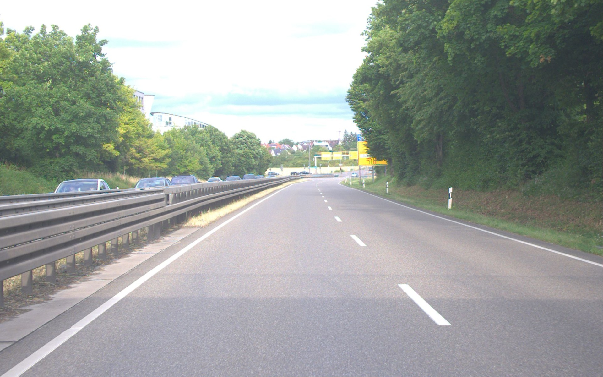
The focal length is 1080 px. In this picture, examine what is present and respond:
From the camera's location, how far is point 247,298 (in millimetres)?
13038

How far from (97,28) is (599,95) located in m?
45.5

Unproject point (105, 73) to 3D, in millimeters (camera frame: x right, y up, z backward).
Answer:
(-13658, 7795, -75604)

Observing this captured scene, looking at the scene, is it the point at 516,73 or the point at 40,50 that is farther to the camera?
the point at 40,50

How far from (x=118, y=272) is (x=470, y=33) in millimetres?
23387

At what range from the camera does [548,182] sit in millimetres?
43489

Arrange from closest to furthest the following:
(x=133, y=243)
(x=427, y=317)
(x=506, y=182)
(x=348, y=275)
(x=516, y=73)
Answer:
1. (x=427, y=317)
2. (x=348, y=275)
3. (x=133, y=243)
4. (x=516, y=73)
5. (x=506, y=182)

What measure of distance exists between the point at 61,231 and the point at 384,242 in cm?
1176

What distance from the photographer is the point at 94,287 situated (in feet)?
47.1

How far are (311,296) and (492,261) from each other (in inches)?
241

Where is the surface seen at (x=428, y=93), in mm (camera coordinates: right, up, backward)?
(8133, 5669, -67594)

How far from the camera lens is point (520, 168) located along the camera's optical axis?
49.4 m

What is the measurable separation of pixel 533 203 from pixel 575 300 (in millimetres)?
31910

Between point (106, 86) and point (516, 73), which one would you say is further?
point (106, 86)

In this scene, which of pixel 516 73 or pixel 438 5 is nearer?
pixel 516 73

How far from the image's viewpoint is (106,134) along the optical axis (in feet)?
250

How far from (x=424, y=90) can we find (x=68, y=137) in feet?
81.2

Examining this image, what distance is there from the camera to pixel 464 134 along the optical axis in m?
67.0

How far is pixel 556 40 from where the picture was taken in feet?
105

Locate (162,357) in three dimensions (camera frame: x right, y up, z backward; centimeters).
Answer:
(-112, -140, -882)

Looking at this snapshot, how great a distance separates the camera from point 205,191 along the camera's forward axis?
126 feet

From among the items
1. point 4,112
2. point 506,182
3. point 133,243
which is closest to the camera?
point 133,243

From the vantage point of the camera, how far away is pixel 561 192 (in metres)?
41.2
